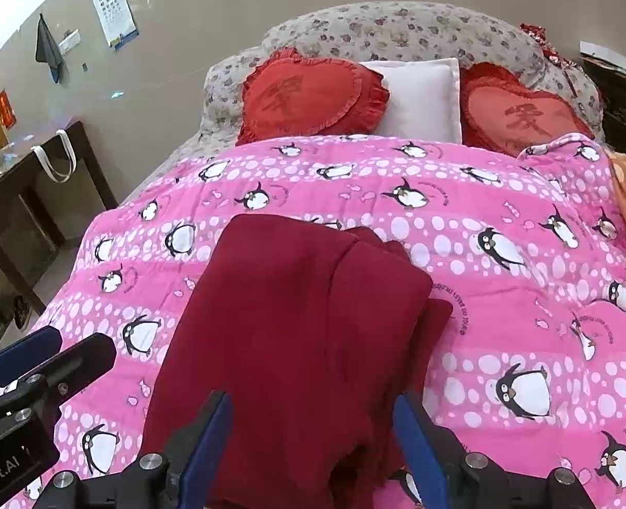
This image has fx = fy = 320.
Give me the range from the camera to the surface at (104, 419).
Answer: 234 mm.
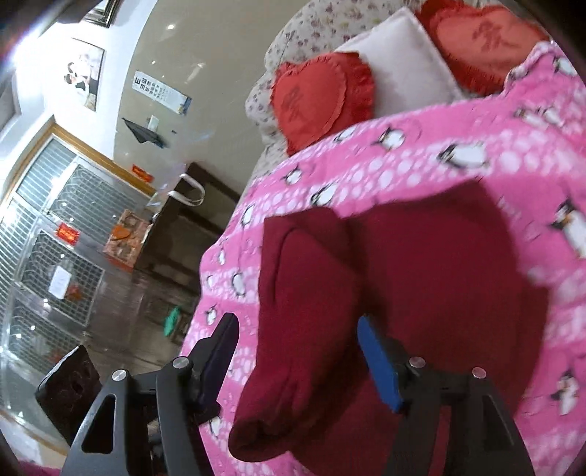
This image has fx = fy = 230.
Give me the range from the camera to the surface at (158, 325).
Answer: 1813 mm.
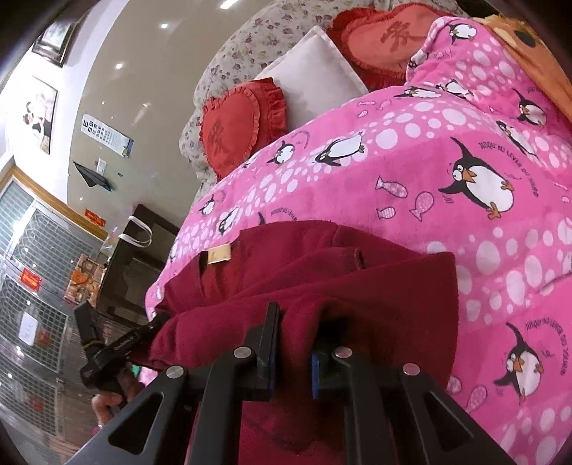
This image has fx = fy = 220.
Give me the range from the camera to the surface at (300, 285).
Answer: 130 mm.
